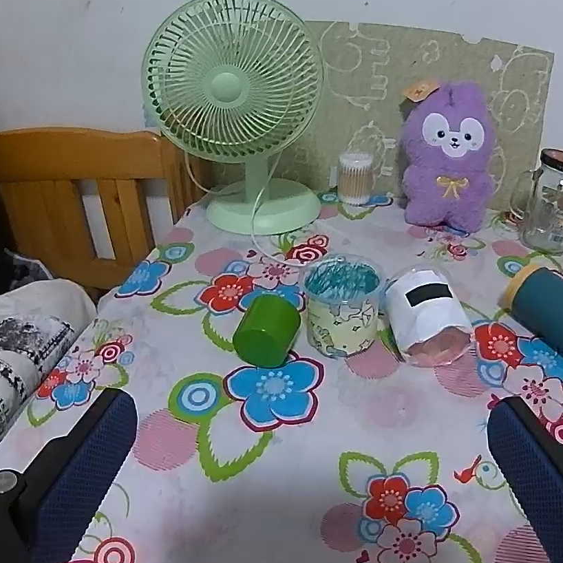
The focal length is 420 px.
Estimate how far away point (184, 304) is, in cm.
45.5
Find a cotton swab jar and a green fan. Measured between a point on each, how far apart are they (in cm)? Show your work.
Cotton swab jar: at (356, 165), depth ≈ 64.0 cm
Green fan: at (234, 72), depth ≈ 42.8 cm
Difference in the image plane ≈ 16.7 cm
Depth difference = 64.0 - 42.8 = 21.2 cm
Total distance = sqrt(difference in the image plane^2 + depth difference^2) = sqrt(16.7^2 + 21.2^2) = 27.0 cm
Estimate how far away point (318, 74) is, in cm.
45.4
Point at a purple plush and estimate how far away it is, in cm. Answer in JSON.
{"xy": [448, 140], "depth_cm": 55.7}
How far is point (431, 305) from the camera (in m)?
0.357
